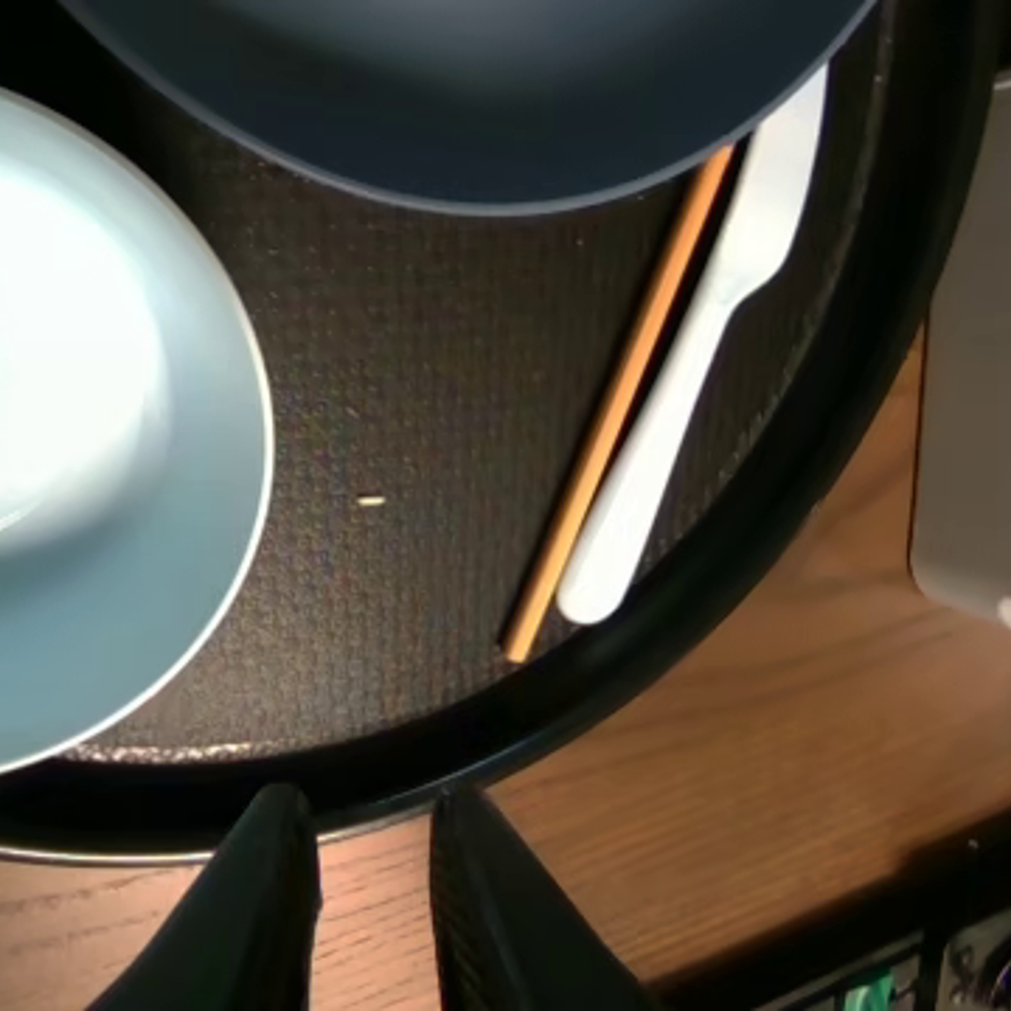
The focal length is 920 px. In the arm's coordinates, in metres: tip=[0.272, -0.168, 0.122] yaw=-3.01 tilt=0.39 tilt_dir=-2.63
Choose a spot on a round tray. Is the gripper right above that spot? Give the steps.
Round tray: pixel (397, 366)
Where the gripper would land: (202, 545)
Error right in the picture ≈ 0.055 m
Error up in the picture ≈ 0.026 m
Picture right, in the arm's axes = (cos(yaw), sin(yaw)) = (cos(-3.01), sin(-3.01)) = (-0.991, -0.131)
Picture up, in the arm's axes = (-sin(yaw), cos(yaw)) = (0.131, -0.991)
Move = error right × picture right + error up × picture up = 0.055 × (-0.991, -0.131) + 0.026 × (0.131, -0.991) = (-0.051, -0.033) m
Target = tip + move = (0.272, -0.168) + (-0.051, -0.033) = (0.221, -0.201) m
Length of the move = √((-0.051)² + (-0.033)²) = 0.061 m
Lined up (within 0.02 m)? 0.061 ≥ 0.02, so no
